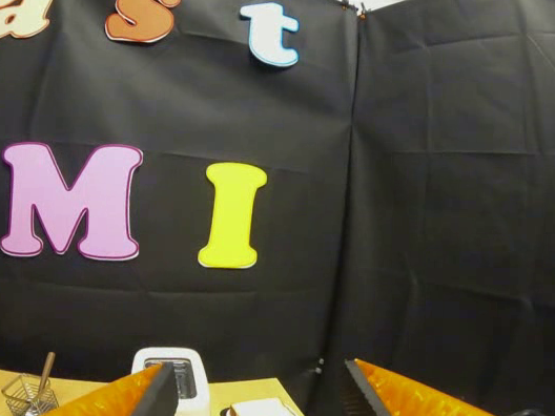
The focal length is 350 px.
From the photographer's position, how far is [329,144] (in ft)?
3.539

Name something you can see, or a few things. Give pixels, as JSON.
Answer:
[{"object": "toaster", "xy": [182, 403]}]

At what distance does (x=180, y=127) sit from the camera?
0.854 m

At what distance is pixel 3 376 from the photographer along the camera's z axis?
19.70 inches

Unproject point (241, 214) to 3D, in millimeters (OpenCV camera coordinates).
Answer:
(-99, 21, 924)

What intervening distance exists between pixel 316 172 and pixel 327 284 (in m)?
0.401

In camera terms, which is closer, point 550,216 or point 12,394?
point 12,394

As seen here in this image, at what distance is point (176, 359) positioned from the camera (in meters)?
0.526

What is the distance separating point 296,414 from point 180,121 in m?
0.835

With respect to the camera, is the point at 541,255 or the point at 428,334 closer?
the point at 541,255

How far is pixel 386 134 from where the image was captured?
1.024m

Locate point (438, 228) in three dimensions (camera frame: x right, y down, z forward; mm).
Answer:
(432, 59, 833)

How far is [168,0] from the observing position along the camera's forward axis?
0.845 m

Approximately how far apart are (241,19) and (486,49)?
2.579ft

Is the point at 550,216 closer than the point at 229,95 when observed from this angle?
Yes

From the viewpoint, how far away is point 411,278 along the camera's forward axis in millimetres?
860

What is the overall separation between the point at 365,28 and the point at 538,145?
898 millimetres

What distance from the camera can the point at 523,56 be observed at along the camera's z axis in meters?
0.688
